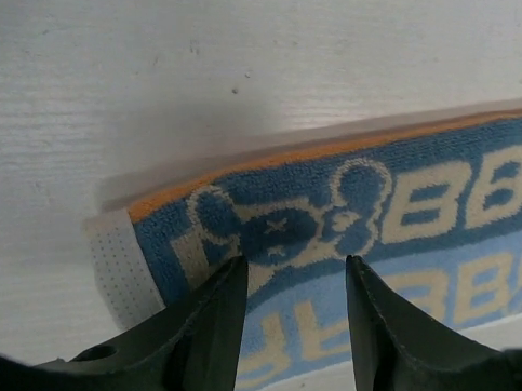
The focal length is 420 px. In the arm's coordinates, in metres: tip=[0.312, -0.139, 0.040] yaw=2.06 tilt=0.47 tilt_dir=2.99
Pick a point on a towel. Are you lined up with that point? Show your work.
Towel: pixel (491, 216)
Spot straight below the gripper: (287, 237)
Offset right in the picture ~ 0.095 m
Offset up in the picture ~ -0.006 m (as if seen from straight overhead; perspective puts the point's pixel above the landing spot)
Picture right, in the arm's axes = (cos(yaw), sin(yaw)) = (cos(2.06), sin(2.06)) = (-0.470, 0.883)
Picture up, in the arm's axes = (-sin(yaw), cos(yaw)) = (-0.883, -0.470)
Move = offset right * picture right + offset up * picture up = 0.095 * (-0.470, 0.883) + (-0.006) * (-0.883, -0.470) = (-0.039, 0.087) m
Goal = tip + move = (0.312, -0.139) + (-0.039, 0.087) = (0.273, -0.052) m
Distance to move = sqrt((-0.039)**2 + 0.087**2) = 0.095 m
Lined up (within 0.02 m)? 0.095 >= 0.02, so no
